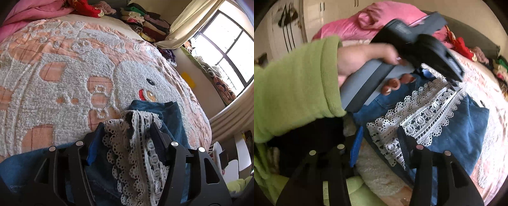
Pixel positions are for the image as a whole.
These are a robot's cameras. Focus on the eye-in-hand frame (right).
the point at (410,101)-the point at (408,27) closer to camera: The point at (408,27).
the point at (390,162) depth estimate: 106mm.
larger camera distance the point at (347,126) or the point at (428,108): The point at (347,126).
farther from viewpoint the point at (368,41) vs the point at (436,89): The point at (368,41).
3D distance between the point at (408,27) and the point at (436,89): 136mm.
